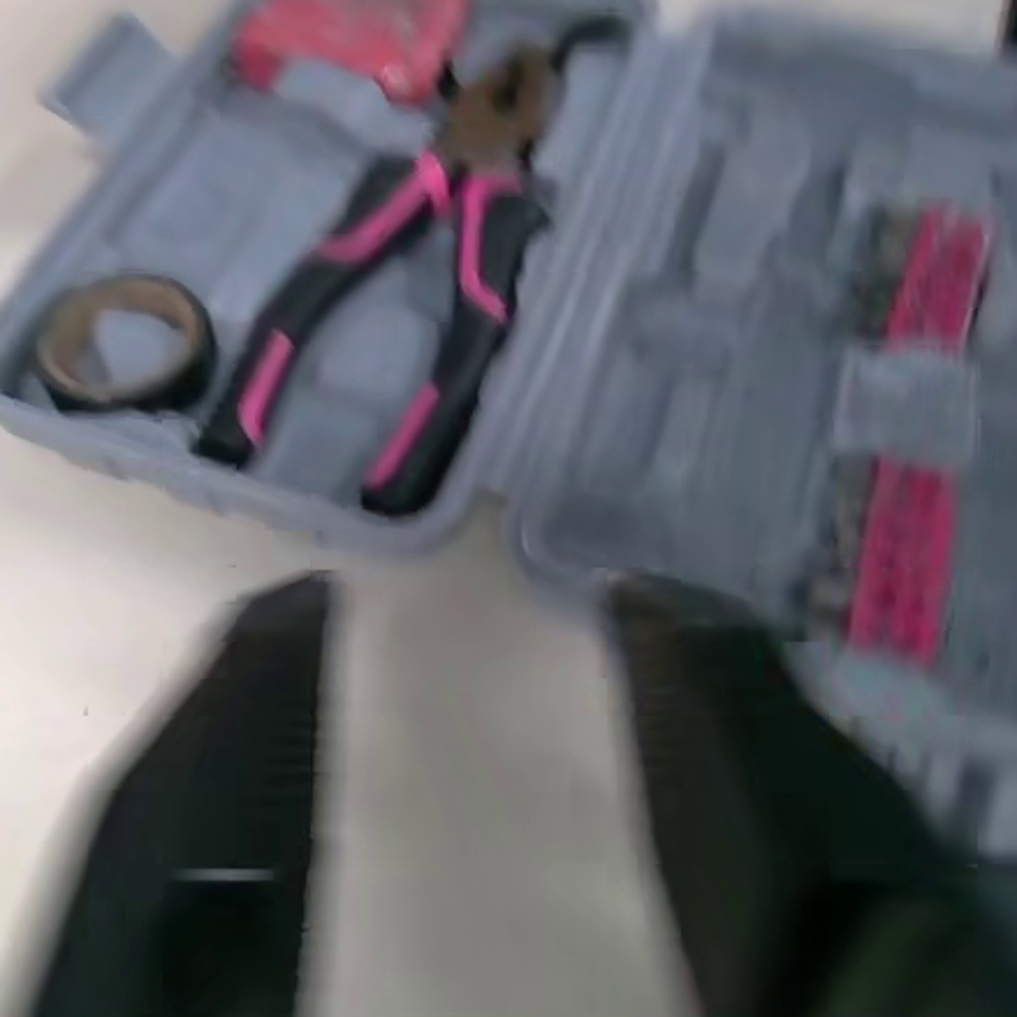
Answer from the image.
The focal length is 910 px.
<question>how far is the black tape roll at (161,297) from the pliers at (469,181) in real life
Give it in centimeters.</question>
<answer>Roughly 8.5cm in a straight line.</answer>
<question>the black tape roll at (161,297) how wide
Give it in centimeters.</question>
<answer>4.3cm</answer>
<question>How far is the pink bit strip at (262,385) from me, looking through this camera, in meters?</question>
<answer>The camera is 0.209m from the pink bit strip at (262,385).</answer>
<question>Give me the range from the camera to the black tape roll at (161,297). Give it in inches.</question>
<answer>Roughly 8.9in.</answer>
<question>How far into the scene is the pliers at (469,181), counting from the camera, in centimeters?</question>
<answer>Around 23.5cm.</answer>
